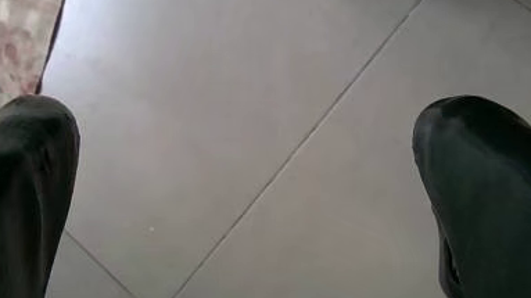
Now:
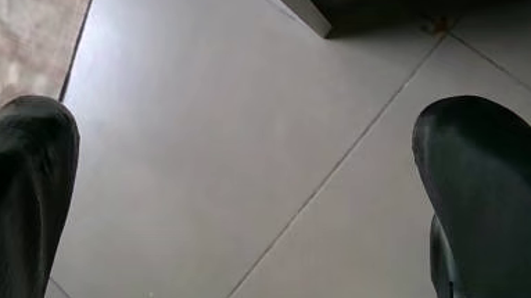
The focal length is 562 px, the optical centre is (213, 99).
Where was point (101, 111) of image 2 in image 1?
[96, 47]
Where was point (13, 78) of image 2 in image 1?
[3, 14]
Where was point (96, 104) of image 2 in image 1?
[90, 40]
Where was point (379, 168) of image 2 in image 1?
[382, 100]
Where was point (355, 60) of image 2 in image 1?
out of view
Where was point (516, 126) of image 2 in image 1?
on the gripper
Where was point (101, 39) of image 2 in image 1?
out of view
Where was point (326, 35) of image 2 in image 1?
out of view
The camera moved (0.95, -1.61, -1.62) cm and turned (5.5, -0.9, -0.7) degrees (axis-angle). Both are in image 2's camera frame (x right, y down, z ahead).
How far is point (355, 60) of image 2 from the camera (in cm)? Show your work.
In image 1: out of view, so can't triangulate
Depth ≈ 65.6 cm
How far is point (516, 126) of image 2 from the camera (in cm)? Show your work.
In image 1: it moves with the camera, so can't triangulate
Depth ≈ 8.2 cm
